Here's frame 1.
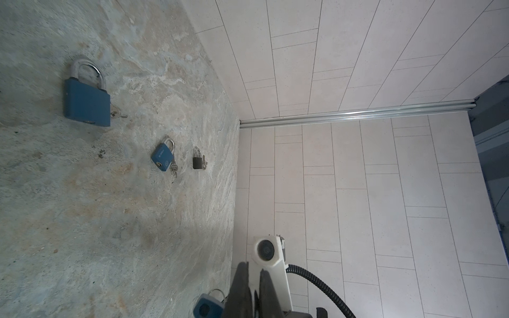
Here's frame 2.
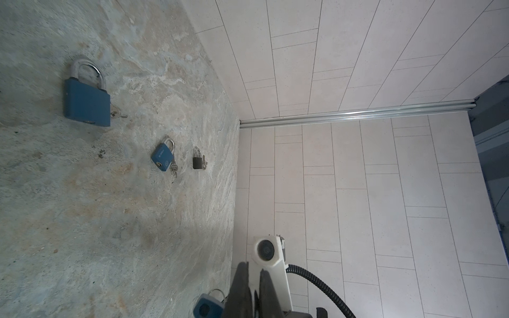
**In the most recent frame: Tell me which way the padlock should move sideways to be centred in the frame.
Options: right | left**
right

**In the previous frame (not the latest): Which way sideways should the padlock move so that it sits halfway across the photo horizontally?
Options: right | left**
right

